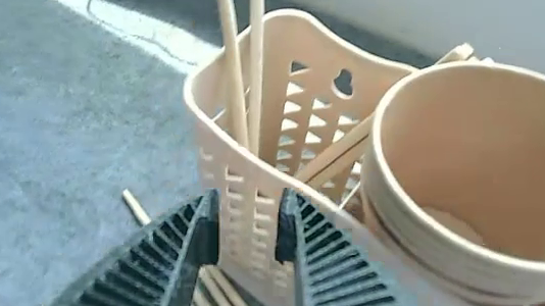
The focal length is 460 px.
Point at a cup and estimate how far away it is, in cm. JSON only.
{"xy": [483, 156], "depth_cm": 17.7}
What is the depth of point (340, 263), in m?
0.097
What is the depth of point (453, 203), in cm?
20.3
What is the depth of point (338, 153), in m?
0.212
